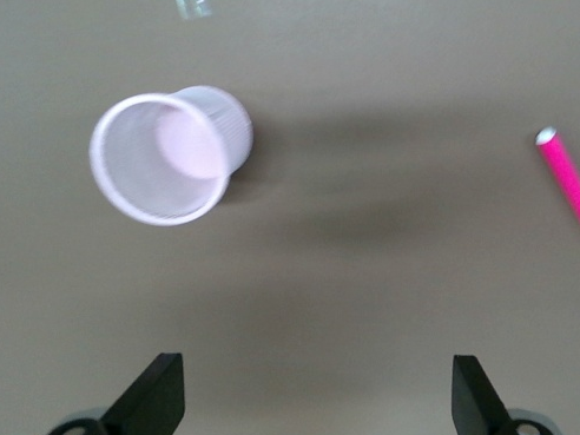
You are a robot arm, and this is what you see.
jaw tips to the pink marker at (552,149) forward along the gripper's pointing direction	9.3 in.
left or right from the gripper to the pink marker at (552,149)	Right.
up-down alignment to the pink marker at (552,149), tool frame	3.1 in up.
